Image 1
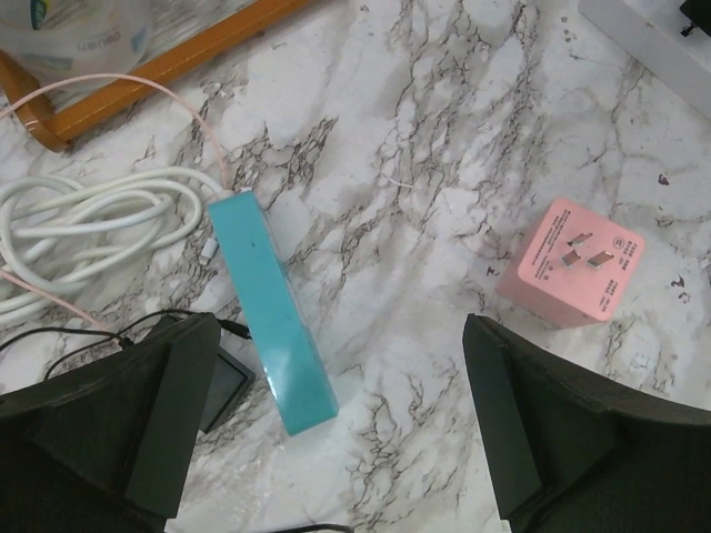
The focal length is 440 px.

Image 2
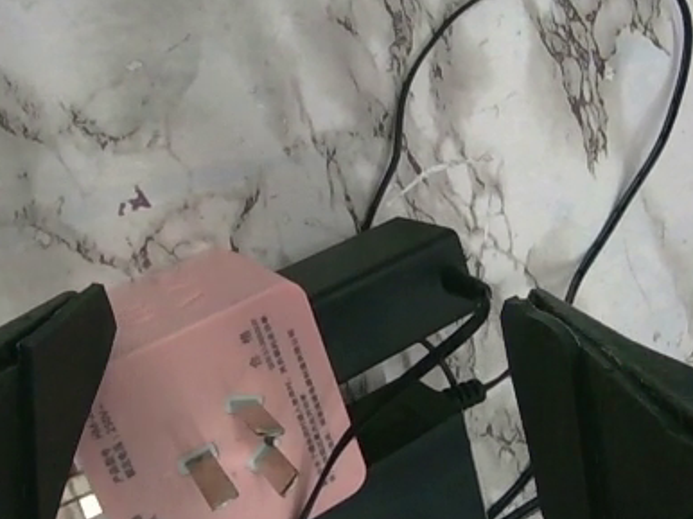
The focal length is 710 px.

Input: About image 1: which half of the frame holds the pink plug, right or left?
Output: Right
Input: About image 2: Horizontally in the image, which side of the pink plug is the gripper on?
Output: Right
